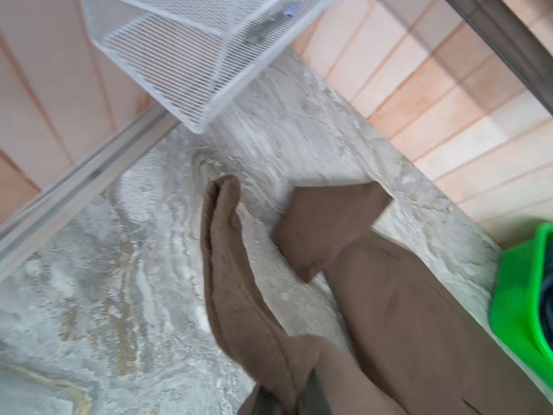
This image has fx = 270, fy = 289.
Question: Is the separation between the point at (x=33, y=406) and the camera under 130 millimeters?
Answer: no

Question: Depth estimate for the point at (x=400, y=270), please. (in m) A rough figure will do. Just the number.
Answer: 0.46

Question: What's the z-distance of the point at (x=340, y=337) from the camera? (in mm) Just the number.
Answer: 392

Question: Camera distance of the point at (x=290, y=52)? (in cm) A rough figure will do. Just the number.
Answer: 53

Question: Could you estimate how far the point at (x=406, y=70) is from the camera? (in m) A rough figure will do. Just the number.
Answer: 0.47

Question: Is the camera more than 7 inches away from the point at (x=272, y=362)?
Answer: no

